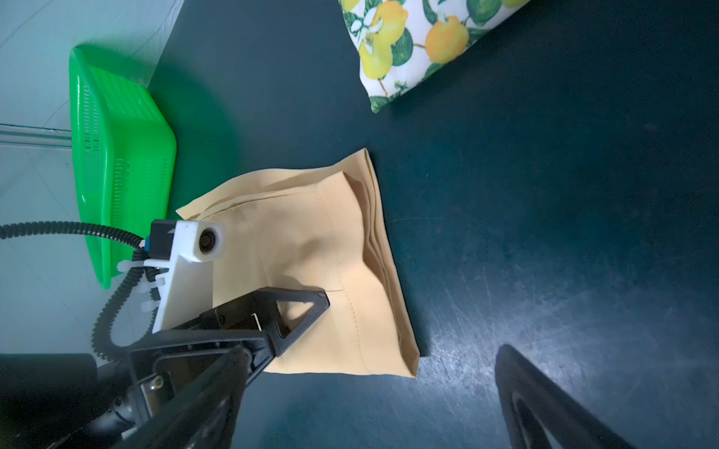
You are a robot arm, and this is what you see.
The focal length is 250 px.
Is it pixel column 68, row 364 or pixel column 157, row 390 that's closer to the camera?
pixel column 157, row 390
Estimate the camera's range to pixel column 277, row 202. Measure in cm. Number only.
26.7
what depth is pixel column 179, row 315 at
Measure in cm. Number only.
19.7
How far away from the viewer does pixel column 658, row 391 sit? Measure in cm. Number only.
12.1
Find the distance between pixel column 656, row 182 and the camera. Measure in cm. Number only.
11.5
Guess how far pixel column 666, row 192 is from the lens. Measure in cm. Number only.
11.3
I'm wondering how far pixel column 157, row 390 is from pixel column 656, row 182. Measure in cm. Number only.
27.7
